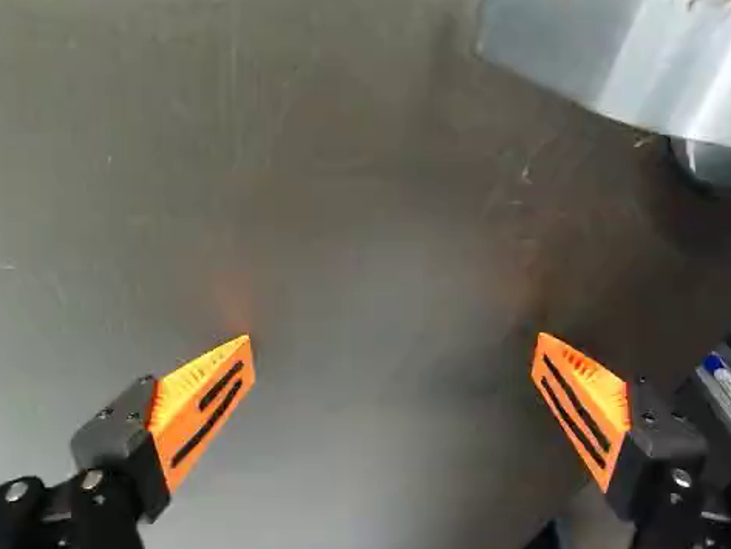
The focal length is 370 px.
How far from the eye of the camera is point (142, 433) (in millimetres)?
120

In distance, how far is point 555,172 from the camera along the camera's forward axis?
0.182m

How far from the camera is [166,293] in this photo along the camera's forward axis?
0.695ft

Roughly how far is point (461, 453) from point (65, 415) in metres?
0.263

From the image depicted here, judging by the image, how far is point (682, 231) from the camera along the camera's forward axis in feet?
0.656

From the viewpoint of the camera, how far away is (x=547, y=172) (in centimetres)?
18.2

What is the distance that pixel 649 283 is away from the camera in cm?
21.7

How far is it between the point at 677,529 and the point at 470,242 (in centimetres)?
14.1

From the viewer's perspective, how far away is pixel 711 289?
21.9 centimetres

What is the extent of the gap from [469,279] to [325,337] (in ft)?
0.306

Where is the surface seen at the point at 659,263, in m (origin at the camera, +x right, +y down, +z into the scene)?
(0.177, -0.006, 0.210)

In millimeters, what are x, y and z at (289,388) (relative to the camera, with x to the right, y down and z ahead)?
(-48, 73, 244)

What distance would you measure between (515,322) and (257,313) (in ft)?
0.513

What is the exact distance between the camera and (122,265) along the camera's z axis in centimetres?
20.3

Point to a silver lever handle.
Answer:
[668,53]

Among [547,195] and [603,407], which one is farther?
[547,195]

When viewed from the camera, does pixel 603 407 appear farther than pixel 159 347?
No
